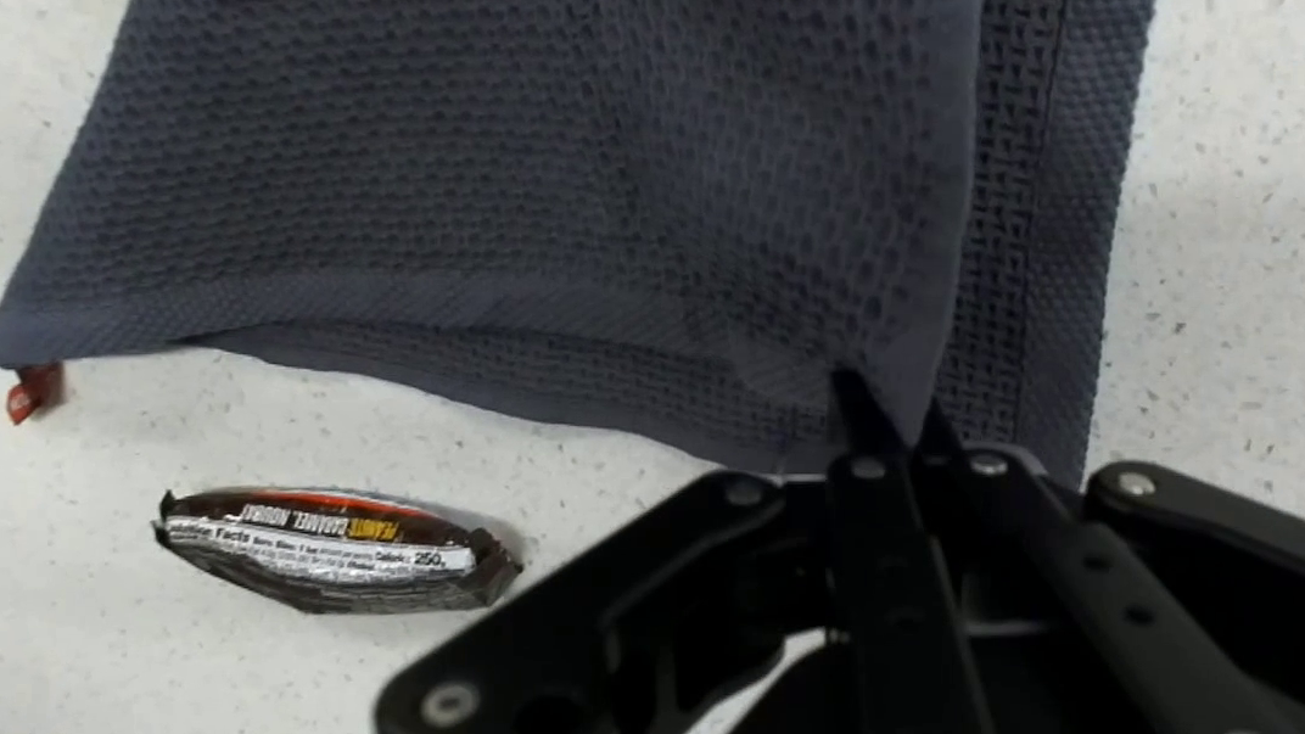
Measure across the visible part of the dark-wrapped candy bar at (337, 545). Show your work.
Actual size ≈ 3.8 cm
Edge pixels: (335, 612), (339, 490)
Size in pixels = sqrt((339 - 335)^2 + (612 - 490)^2) = 122 px
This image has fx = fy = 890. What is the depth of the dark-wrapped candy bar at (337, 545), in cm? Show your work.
Distance from the camera = focal length * actual size / size in pixels = 890 * 3.8 / 122 = 27.7 cm
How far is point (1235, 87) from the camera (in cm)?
18.6
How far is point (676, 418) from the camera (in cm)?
24.0
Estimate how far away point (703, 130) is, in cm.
17.8
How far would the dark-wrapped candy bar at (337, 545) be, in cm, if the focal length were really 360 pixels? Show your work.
Distance from the camera = focal length * actual size / size in pixels = 360 * 3.8 / 122 = 11.2 cm
